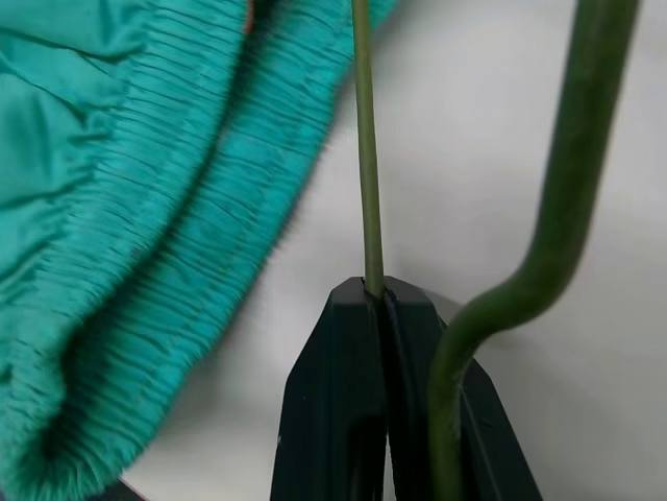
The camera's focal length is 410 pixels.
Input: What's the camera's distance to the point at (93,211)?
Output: about 9.1 cm
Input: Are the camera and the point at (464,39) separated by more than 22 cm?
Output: no
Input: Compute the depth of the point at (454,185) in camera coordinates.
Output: about 10.3 cm
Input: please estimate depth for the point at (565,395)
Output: about 9.5 cm
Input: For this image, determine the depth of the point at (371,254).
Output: about 8.7 cm
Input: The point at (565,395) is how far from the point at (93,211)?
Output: about 11.6 cm
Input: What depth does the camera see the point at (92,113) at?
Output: about 9.6 cm
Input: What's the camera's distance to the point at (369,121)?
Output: about 8.7 cm
